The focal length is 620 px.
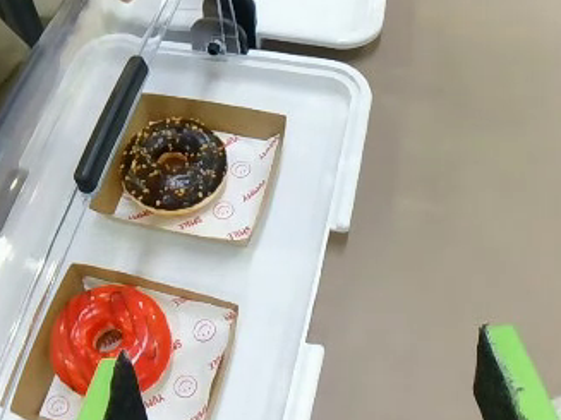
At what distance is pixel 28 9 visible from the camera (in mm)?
1625

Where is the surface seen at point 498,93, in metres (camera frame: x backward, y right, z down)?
(-0.599, 0.222, -0.116)

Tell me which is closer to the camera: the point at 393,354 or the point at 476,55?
the point at 393,354

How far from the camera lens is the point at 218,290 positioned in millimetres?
492

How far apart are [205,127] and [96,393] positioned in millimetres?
435

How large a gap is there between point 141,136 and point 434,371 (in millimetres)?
318

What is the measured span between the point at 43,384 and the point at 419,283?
1.010 feet

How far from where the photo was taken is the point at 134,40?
0.400 meters

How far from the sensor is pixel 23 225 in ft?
1.108

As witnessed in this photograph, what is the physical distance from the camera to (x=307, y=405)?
16.81 inches

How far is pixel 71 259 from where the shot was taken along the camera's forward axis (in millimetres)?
507

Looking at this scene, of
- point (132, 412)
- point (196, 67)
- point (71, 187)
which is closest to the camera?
point (132, 412)

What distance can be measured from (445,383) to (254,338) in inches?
5.96

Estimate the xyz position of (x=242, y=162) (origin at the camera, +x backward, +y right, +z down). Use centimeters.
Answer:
(-55.2, -3.4, -4.3)

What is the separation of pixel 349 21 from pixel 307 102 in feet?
0.396

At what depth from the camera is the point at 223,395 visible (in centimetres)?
45.0

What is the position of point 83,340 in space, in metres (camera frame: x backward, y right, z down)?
(-0.441, -0.146, 0.098)

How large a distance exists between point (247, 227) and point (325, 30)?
24.0 cm

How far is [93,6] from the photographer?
0.428 meters

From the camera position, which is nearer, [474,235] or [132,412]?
[132,412]

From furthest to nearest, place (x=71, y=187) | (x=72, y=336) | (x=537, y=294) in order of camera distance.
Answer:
1. (x=537, y=294)
2. (x=72, y=336)
3. (x=71, y=187)

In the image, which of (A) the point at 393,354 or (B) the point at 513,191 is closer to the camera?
(A) the point at 393,354

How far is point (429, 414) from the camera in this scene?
446 mm
